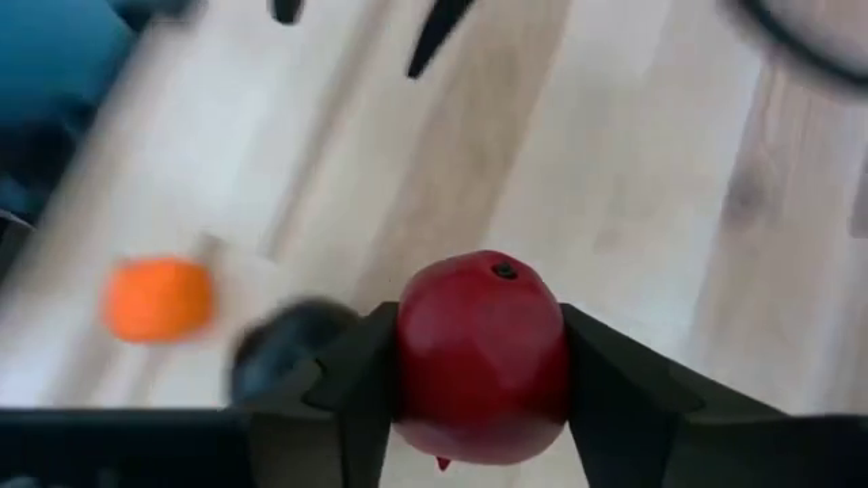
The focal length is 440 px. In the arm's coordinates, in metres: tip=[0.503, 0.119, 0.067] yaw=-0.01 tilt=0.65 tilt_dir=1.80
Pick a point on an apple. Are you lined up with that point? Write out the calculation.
Apple: pixel (483, 355)
Where the gripper would land if lowered vertically: (477, 321)
Offset right in the image: about 0.003 m
Offset up in the image: about -0.009 m
Image right, in the arm's axes = (cos(yaw), sin(yaw)) = (cos(-0.01), sin(-0.01)) = (1.000, -0.010)
Image up, in the arm's axes = (-sin(yaw), cos(yaw)) = (0.010, 1.000)
Move = offset right * image right + offset up * image up = 0.003 * (1.000, -0.010) + (-0.009) * (0.010, 1.000) = (0.003, -0.009) m
Target = tip + move = (0.503, 0.119) + (0.003, -0.009) = (0.506, 0.110) m
Distance to move = sqrt(0.003^2 + (-0.009)^2) = 0.009 m
Lined up (within 0.02 m)? 0.009 < 0.02, so yes
